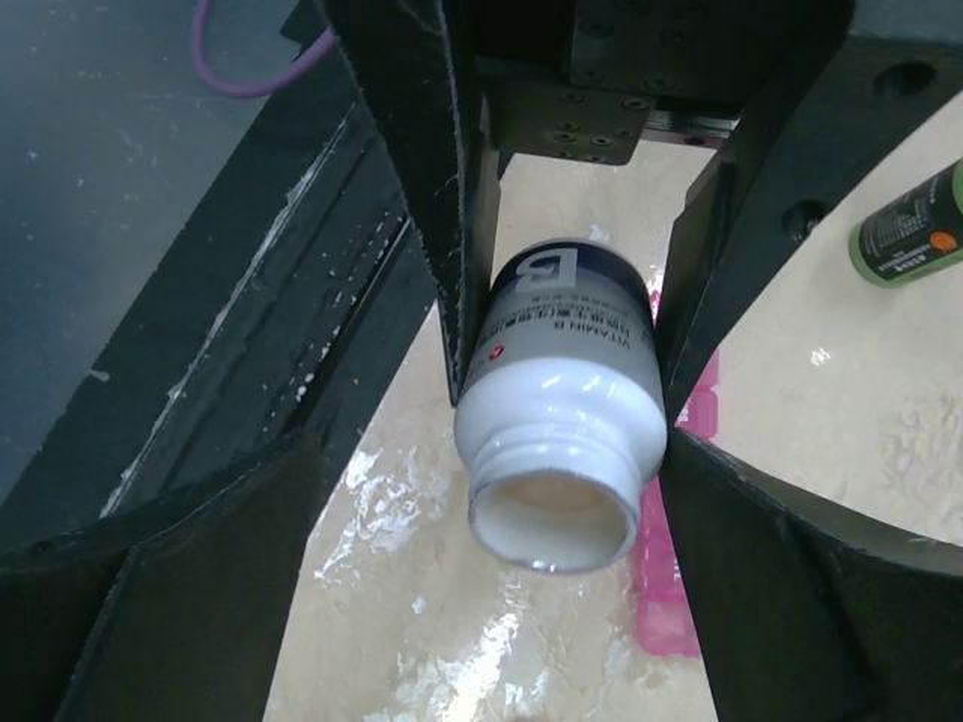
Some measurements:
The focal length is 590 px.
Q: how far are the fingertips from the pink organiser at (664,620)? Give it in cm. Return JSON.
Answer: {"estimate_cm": 23.5}
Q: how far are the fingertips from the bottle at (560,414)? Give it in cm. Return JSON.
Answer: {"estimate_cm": 3.0}
